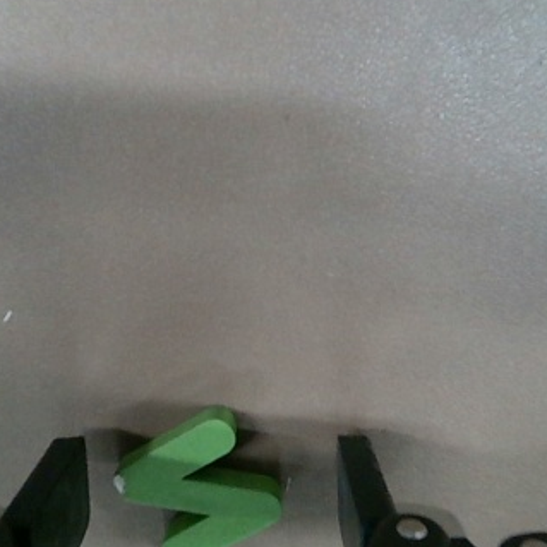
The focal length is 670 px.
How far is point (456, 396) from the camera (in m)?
0.154
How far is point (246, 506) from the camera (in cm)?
15.1
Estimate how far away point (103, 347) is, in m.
0.155
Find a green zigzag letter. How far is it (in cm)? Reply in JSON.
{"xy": [228, 504], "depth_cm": 15.1}
